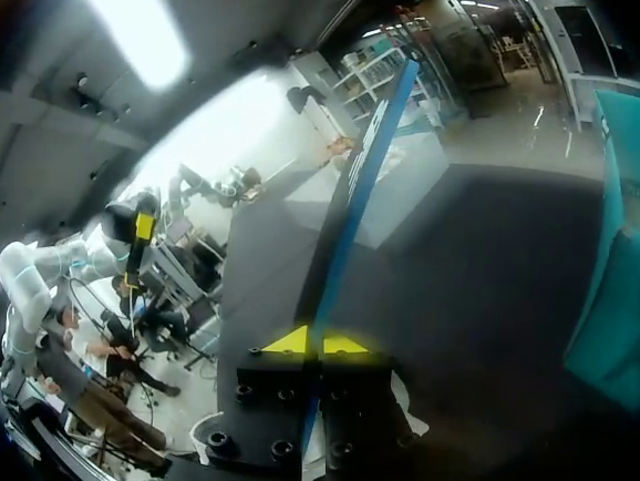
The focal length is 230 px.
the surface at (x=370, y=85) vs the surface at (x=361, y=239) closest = surface at (x=361, y=239)
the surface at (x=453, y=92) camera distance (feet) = 8.2
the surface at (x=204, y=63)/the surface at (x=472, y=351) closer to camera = surface at (x=472, y=351)
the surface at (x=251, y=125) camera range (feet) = 13.4
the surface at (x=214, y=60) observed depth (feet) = 10.6
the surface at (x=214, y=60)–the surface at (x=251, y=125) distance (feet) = 5.6
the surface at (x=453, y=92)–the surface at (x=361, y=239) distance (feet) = 11.5
